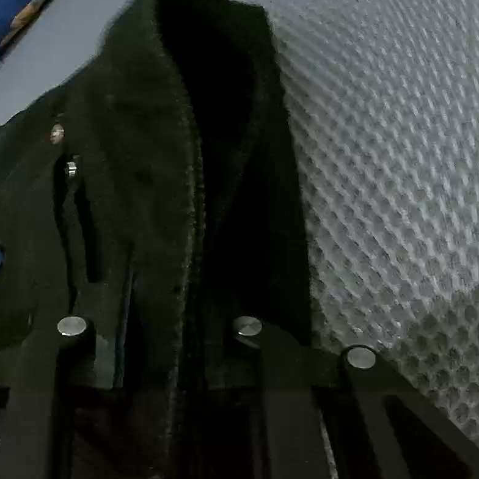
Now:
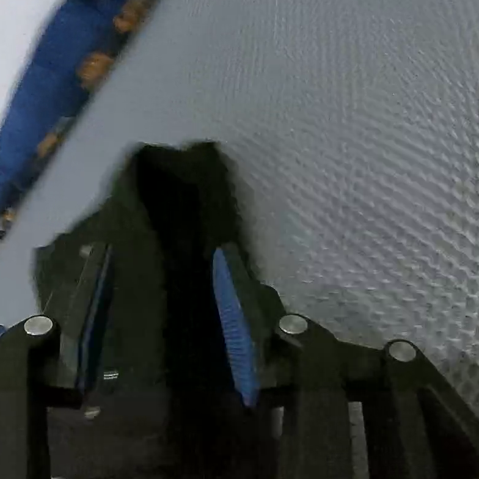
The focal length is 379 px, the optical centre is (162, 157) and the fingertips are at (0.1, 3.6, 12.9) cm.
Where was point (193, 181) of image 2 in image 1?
[243, 48]
